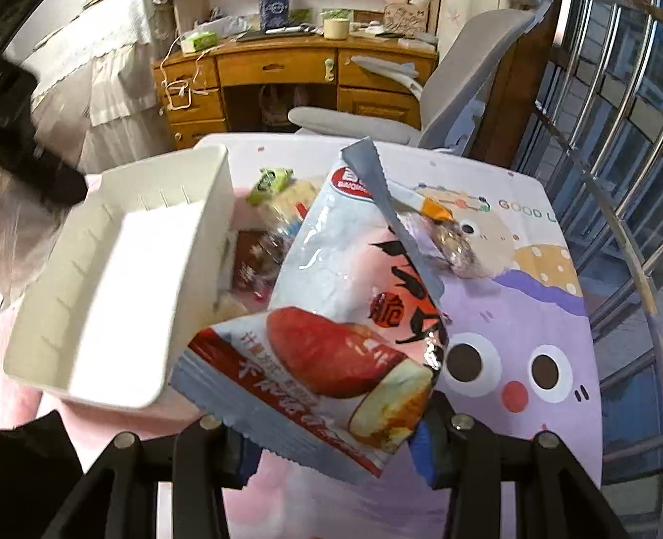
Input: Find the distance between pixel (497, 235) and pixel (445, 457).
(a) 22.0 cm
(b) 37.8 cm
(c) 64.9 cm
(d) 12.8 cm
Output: b
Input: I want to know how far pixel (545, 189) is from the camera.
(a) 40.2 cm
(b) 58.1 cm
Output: b
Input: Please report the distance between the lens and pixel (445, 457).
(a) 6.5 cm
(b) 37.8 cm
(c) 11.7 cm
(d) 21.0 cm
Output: a
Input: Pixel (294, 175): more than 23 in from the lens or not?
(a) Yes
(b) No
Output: b
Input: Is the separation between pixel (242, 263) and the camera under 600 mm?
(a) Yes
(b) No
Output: a
